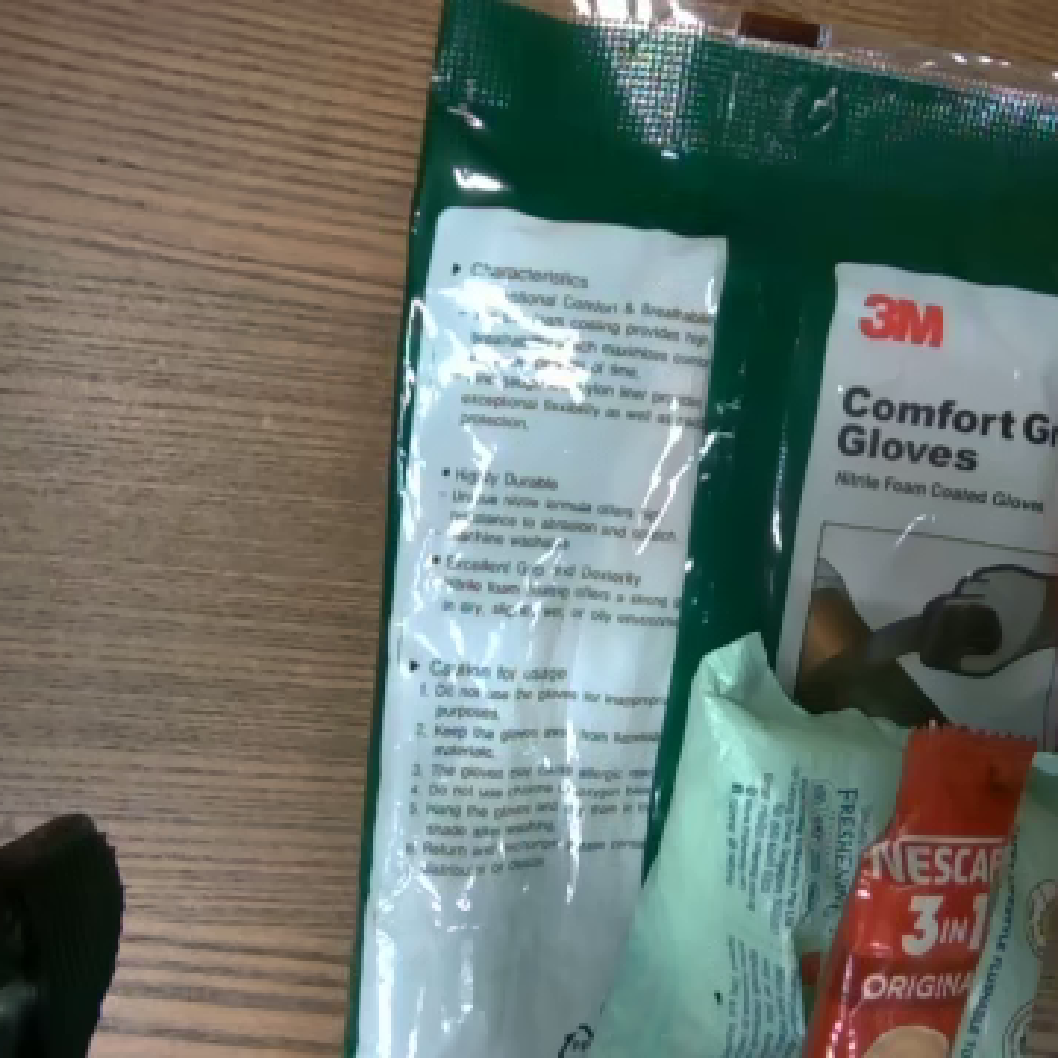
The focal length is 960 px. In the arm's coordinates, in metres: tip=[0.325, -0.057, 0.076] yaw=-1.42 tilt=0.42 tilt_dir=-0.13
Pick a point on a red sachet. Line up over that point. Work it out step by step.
Red sachet: pixel (912, 930)
Where the gripper would land: (559, 703)
Gap right in the picture ≈ 0.046 m
Gap up in the picture ≈ -0.023 m
Picture right, in the arm's axes = (cos(yaw), sin(yaw)) = (cos(-1.42), sin(-1.42)) = (0.150, -0.989)
Picture up, in the arm's axes = (-sin(yaw), cos(yaw)) = (0.989, 0.150)
Move = gap right × picture right + gap up × picture up = 0.046 × (0.150, -0.989) + (-0.023) × (0.989, 0.150) = (-0.016, -0.049) m
Goal = tip + move = (0.325, -0.057) + (-0.016, -0.049) = (0.309, -0.106) m
Length of the move = √((-0.016)² + (-0.049)²) = 0.052 m
Lined up to begin with (within 0.02 m)? 0.052 ≥ 0.02, so no
